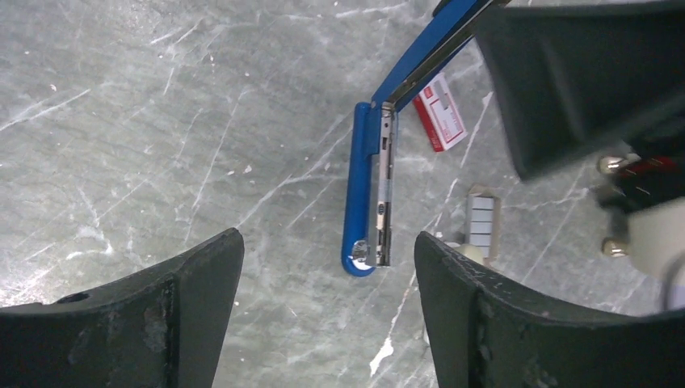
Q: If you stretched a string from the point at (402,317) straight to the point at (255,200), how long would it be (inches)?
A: about 7.3 inches
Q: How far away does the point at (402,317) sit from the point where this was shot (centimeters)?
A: about 34.1 centimeters
